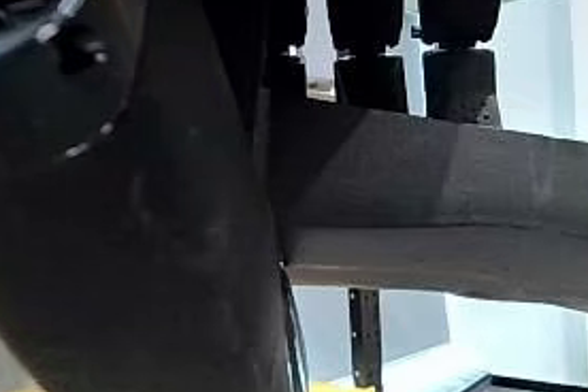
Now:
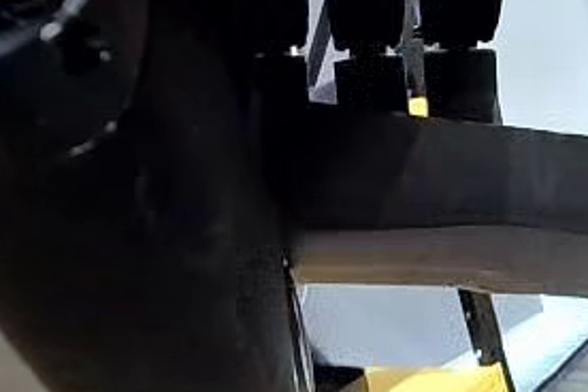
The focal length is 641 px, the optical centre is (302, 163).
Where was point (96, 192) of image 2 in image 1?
on the gripper
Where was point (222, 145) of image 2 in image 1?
on the gripper
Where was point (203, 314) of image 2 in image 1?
on the gripper
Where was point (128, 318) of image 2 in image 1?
on the gripper
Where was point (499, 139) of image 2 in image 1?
on the gripper
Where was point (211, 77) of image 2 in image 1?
on the gripper
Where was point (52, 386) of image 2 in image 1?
on the gripper
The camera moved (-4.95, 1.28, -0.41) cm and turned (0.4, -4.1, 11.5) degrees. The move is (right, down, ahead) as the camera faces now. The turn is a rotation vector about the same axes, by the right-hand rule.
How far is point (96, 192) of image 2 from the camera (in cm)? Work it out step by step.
Match in image 1: it moves with the camera, so can't triangulate
Estimated depth ≈ 6.0 cm
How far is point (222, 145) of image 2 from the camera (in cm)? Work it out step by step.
Match in image 1: it moves with the camera, so can't triangulate
Estimated depth ≈ 6.7 cm
